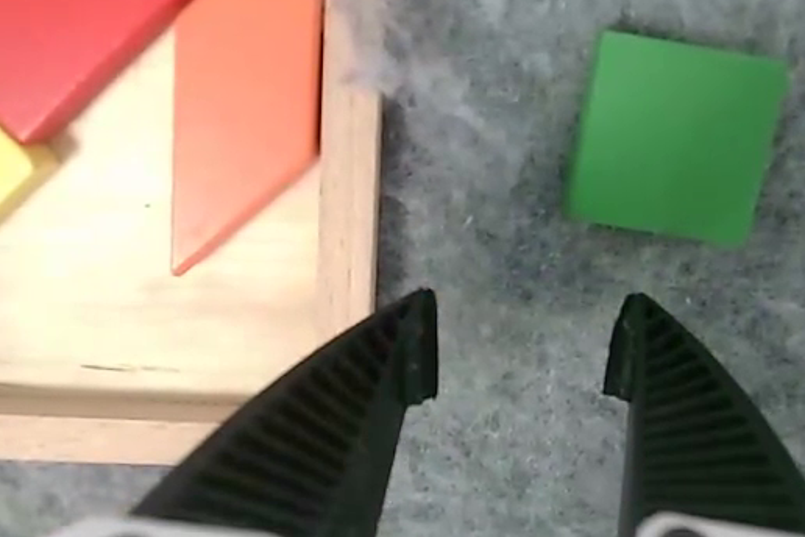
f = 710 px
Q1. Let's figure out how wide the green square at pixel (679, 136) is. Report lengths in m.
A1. Best guess: 0.038m.

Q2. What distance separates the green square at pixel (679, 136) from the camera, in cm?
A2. That's 13.9cm.

